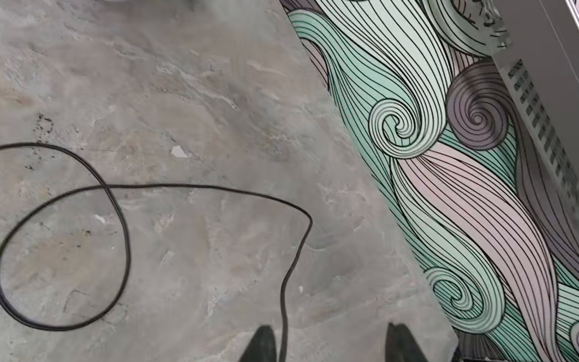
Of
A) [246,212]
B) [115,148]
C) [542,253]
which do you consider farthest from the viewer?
[542,253]

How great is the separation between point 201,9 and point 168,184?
26.3 cm

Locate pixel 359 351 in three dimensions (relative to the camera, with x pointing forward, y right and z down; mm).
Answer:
(587, 112, 243)

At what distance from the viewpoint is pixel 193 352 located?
450 mm

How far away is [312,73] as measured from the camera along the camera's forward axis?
66.6 centimetres

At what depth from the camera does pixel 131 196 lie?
0.446 meters

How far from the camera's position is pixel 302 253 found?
56.7cm

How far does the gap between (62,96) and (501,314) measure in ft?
2.475

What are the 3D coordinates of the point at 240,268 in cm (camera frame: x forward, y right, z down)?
(50.4, -6.0, 10.4)

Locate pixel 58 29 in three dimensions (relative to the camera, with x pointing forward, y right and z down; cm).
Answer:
(43.8, -26.4, -16.6)

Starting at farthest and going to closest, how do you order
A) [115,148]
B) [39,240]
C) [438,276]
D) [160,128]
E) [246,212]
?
[438,276], [246,212], [160,128], [115,148], [39,240]

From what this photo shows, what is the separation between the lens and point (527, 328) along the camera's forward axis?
63.8 cm

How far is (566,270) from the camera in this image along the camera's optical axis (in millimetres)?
547

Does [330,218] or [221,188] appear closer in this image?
[221,188]

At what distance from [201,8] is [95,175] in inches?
11.14

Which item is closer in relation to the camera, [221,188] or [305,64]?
[221,188]

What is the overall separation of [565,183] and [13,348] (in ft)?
1.797

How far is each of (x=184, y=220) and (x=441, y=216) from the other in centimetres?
45.1

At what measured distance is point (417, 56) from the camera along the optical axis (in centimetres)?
56.3

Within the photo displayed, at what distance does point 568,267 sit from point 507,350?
227mm

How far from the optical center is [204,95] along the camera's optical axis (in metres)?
0.527

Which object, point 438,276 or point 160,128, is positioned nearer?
point 160,128

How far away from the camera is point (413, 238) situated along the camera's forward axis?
28.23 inches
